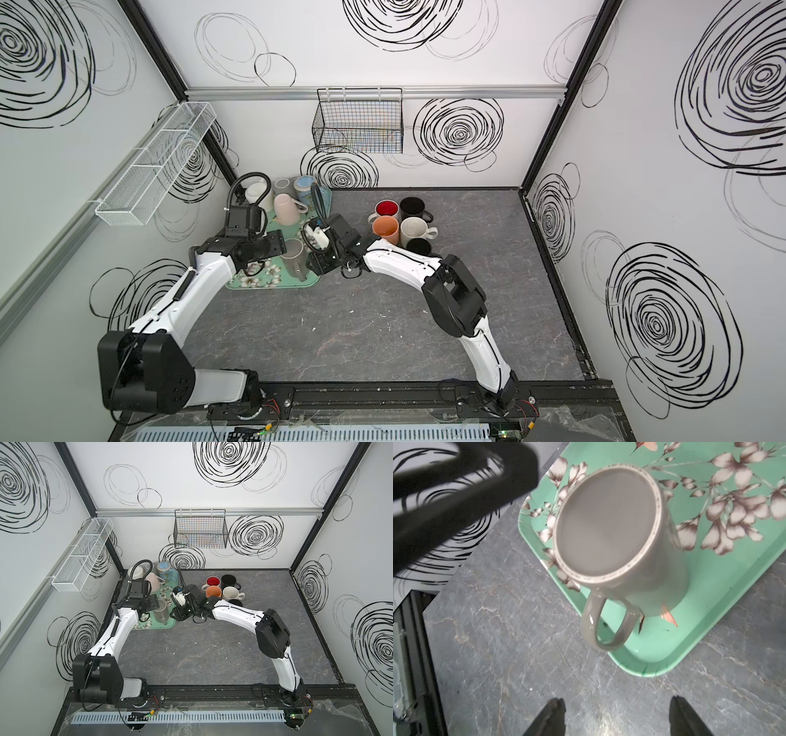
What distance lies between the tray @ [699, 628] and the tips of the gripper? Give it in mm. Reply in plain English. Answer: The separation between the fingertips and the tray @ [699, 628] measures 124 millimeters.
